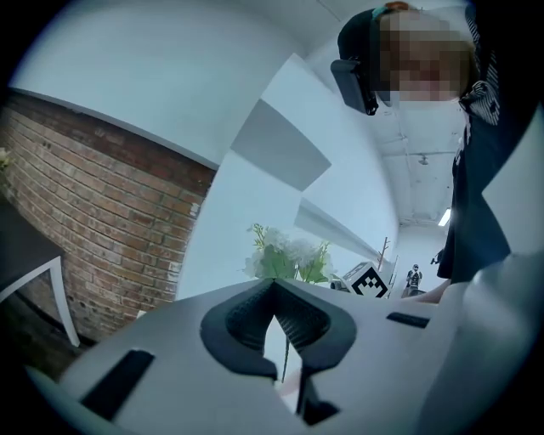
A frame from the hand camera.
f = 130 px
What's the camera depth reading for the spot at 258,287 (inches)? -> 3.7 inches
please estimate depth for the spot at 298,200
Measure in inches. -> 25.5 inches
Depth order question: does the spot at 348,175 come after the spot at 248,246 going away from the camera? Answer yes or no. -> yes
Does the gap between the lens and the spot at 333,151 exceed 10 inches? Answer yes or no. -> yes
